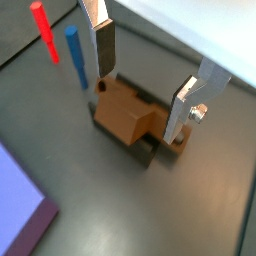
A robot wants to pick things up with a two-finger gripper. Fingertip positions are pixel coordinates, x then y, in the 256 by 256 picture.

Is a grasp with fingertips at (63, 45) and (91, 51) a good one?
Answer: Yes

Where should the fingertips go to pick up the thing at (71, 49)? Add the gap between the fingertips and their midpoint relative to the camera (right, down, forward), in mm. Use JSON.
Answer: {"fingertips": [[64, 55], [87, 46]], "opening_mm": 44, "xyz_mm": [-91, -109, 288]}

